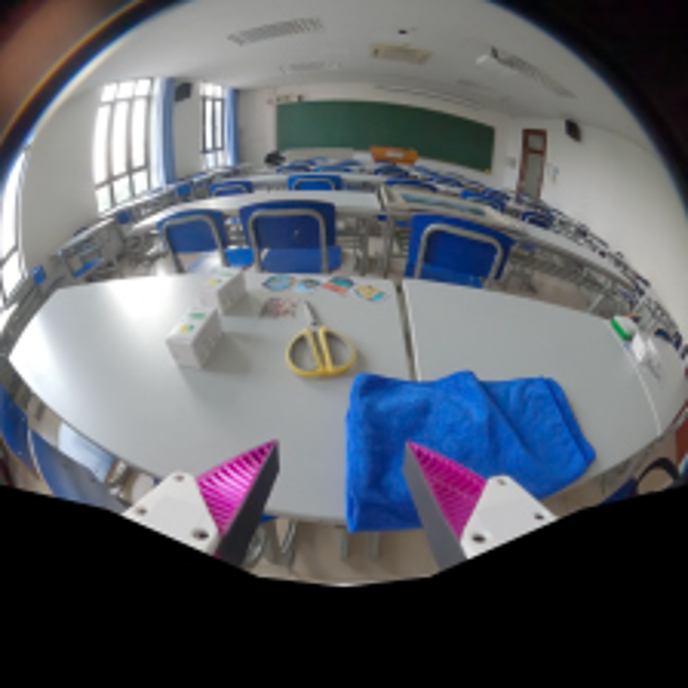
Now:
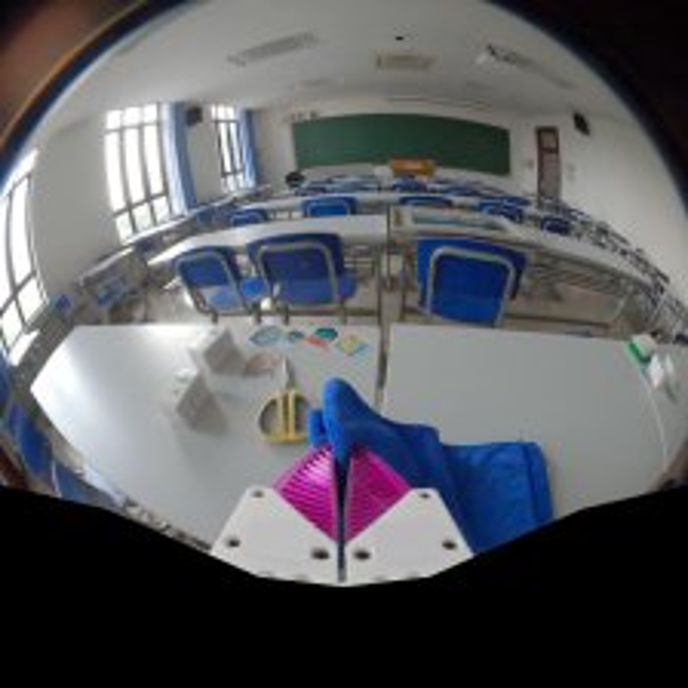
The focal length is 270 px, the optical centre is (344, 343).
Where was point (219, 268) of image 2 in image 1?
[207, 232]
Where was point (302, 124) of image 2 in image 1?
[287, 106]
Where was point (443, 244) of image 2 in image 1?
[437, 220]
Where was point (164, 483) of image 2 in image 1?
[173, 434]
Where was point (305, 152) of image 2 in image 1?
[287, 133]
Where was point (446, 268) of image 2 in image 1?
[436, 245]
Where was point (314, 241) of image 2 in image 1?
[309, 208]
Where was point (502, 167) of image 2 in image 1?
[483, 163]
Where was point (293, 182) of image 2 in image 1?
[275, 161]
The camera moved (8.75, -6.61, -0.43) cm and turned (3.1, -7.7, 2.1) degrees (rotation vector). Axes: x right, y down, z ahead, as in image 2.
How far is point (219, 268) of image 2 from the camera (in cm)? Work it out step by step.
Same point in image 1: (207, 232)
Lens distortion: too large to triangulate
Depth by eye ≈ 104.9 cm
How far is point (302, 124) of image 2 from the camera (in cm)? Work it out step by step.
Same point in image 1: (287, 106)
Lens distortion: too large to triangulate
Depth by eye ≈ 482.6 cm
